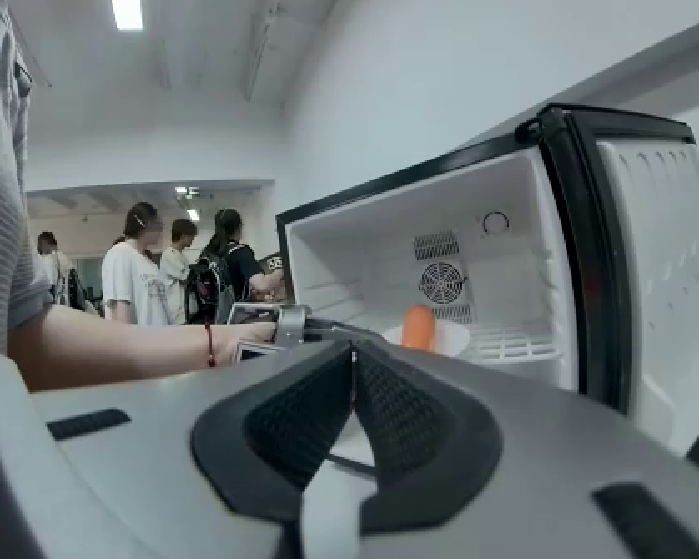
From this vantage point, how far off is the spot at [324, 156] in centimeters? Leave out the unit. 190
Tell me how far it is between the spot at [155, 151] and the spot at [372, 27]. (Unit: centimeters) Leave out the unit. 241
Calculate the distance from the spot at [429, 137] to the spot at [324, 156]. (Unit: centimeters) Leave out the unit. 113
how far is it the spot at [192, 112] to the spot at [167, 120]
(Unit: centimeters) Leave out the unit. 30
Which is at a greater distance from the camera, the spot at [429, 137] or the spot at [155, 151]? spot at [155, 151]
